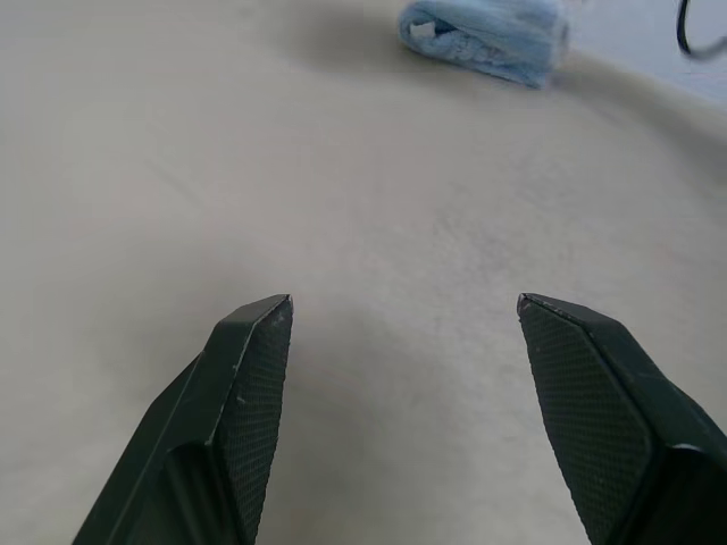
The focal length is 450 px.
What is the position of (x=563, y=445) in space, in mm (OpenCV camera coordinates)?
(36, 31, 81)

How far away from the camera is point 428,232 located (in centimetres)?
22.7

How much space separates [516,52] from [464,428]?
0.343 m

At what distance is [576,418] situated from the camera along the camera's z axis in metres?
0.076

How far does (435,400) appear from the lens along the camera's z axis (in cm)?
15.9

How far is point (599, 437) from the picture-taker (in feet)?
0.227

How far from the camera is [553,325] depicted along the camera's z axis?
0.087 m

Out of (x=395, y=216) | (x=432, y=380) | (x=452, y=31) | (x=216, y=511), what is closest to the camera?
(x=216, y=511)

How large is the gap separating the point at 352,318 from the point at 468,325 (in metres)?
0.049

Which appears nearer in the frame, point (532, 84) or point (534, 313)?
point (534, 313)

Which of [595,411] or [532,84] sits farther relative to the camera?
[532,84]

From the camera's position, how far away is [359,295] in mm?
188

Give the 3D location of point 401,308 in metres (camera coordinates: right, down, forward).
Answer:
(0.016, 0.014, 0.188)

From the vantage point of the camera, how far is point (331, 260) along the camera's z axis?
0.661 feet

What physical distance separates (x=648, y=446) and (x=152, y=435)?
0.067 meters

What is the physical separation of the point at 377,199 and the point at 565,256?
0.343 ft

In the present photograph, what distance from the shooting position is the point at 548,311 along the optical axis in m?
0.089

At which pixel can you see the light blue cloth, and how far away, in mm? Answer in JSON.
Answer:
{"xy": [490, 33], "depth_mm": 366}
